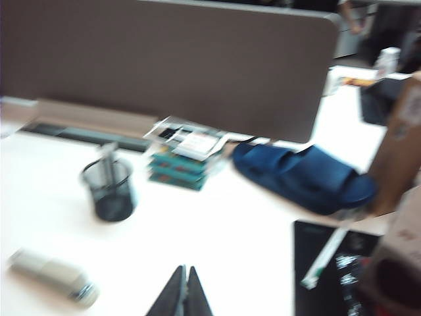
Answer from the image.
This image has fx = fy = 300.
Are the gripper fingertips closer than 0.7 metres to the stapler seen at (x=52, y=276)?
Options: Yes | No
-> Yes
